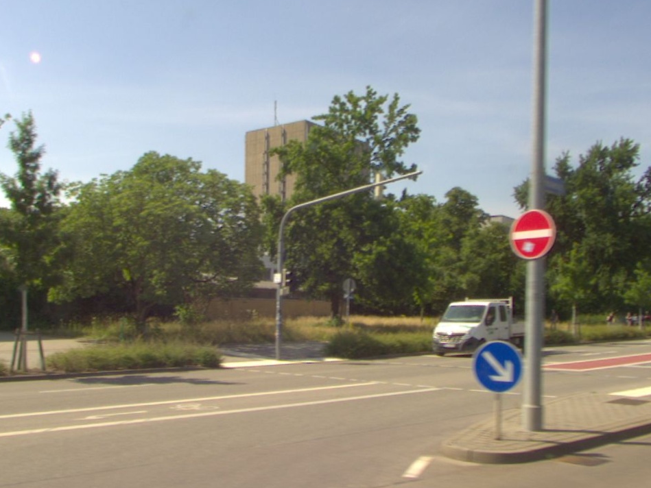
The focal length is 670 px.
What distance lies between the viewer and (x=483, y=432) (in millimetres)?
8366

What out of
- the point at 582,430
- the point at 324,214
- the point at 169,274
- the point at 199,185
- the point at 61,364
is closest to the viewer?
the point at 582,430

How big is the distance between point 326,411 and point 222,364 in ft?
34.5

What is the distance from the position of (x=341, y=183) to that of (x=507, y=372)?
37.3 meters

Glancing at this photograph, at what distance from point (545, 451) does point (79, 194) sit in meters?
23.1

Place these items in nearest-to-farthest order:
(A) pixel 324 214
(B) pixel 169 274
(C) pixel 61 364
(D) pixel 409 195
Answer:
(C) pixel 61 364 → (B) pixel 169 274 → (A) pixel 324 214 → (D) pixel 409 195

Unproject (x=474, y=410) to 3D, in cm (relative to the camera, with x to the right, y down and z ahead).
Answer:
(256, 279, 1185)

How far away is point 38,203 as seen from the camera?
58.3ft

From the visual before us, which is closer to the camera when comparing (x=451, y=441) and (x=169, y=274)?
(x=451, y=441)

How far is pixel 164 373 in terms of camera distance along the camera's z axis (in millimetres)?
18922

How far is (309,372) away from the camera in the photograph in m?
20.1

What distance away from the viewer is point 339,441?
8504mm

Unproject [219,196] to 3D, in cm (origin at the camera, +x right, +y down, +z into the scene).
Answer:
(-440, -188, 2786)

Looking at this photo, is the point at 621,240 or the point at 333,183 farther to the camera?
the point at 621,240

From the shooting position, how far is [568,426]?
929cm

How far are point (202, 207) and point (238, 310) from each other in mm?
21170

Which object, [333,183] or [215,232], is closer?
[215,232]

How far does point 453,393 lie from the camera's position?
14579 millimetres

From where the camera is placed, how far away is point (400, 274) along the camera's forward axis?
1526 inches

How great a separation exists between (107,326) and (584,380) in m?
22.5

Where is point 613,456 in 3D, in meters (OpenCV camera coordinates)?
(3.25, 2.33, 7.88)

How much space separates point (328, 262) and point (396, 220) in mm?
6081

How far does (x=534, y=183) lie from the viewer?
7615cm
